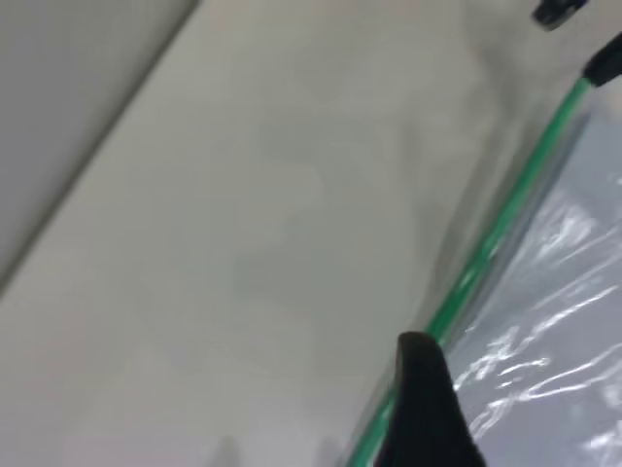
The estimated depth of the zipper @ (x=495, y=234) from the camera is 365 mm.
The spot at (x=262, y=380) is at a depth of 318 mm.
From where the picture was taken, the spot at (x=77, y=133) is about 356 mm away.
From where the picture was taken, the spot at (x=556, y=304) is about 357 mm away.
Measured in 3D, the distance from the spot at (x=556, y=304) to the zipper @ (x=495, y=234) is 54 mm.
